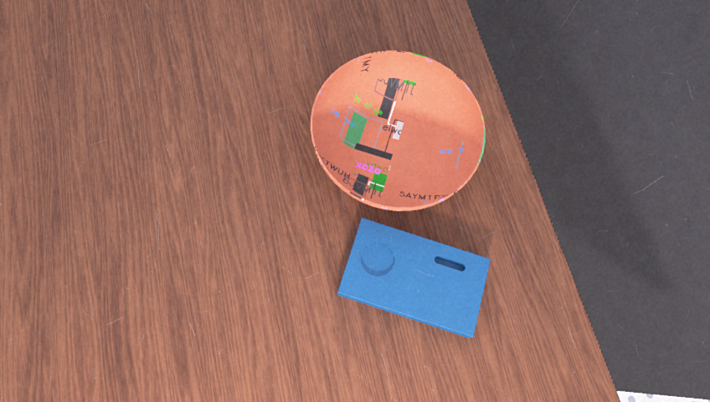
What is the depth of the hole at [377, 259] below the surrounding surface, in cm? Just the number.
0.4
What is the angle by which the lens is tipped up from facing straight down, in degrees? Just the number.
19
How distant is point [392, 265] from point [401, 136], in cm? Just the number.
19.7
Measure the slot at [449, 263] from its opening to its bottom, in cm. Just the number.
1.2
